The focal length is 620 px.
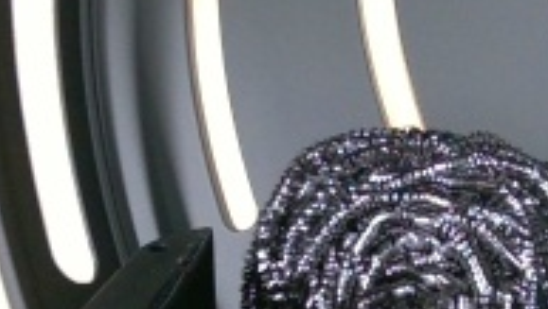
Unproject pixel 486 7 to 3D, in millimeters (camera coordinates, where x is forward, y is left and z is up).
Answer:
(132, -46, 32)

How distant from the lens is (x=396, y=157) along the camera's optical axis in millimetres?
77

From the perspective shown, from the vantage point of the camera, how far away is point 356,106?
0.136 meters

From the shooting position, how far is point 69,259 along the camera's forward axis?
0.488 ft

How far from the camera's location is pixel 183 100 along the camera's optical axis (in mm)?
148

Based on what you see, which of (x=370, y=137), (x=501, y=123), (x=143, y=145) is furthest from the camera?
(x=143, y=145)

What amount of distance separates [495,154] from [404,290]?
0.067 feet

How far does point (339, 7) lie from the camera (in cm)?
14.1

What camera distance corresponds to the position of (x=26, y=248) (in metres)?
0.151

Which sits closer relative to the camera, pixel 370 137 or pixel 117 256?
pixel 370 137

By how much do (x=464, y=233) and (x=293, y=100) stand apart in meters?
0.074

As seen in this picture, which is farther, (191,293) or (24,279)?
(24,279)

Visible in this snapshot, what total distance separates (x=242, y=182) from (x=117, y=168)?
30 millimetres

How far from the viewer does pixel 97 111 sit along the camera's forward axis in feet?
0.498

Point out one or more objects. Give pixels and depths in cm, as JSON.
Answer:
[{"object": "slotted tray", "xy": [481, 12], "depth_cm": 13.2}]

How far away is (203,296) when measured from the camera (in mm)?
92

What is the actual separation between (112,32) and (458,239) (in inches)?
4.31

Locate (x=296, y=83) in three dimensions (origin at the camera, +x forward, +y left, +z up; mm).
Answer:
(141, -6, 16)
